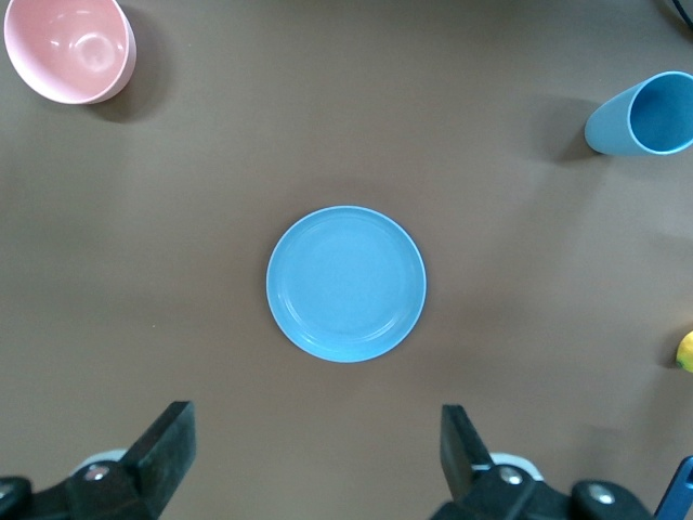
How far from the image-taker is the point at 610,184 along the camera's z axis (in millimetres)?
517

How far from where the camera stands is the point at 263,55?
502 millimetres

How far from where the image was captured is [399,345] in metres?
0.56

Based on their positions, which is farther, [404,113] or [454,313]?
[454,313]

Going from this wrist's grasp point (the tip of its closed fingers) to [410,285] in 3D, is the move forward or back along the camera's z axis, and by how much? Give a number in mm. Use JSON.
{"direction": "forward", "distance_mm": 370}

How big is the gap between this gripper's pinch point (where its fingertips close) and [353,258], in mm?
377

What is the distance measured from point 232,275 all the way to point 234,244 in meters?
0.04

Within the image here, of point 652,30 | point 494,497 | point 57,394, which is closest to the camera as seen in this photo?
point 494,497

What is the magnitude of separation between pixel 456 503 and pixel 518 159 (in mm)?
497

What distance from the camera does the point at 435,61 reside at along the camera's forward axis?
1.636 ft

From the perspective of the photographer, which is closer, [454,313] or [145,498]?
[145,498]

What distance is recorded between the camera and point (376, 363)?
56.0cm

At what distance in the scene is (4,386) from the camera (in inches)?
22.69

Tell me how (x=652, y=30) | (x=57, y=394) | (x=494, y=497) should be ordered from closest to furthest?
(x=494, y=497) → (x=652, y=30) → (x=57, y=394)

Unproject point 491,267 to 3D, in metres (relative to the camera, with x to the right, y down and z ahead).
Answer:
(0.182, 0.007, 0.537)

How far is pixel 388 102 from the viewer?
508 millimetres

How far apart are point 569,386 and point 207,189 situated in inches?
21.34

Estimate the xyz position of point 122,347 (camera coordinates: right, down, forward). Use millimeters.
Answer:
(-307, 116, 564)

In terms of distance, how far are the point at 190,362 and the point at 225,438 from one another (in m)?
0.12

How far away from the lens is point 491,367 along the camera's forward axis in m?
0.56

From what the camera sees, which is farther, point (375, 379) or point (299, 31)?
point (375, 379)

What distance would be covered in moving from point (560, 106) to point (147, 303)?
579 millimetres

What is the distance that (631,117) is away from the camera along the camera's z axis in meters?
0.49

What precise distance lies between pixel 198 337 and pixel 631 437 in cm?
60.6

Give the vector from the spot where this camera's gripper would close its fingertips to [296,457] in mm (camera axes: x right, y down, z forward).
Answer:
(-64, 215, 421)

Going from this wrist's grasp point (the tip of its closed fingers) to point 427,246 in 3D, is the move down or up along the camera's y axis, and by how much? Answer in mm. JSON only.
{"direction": "up", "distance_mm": 79}

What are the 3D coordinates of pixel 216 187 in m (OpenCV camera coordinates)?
(-0.168, -0.093, 0.528)
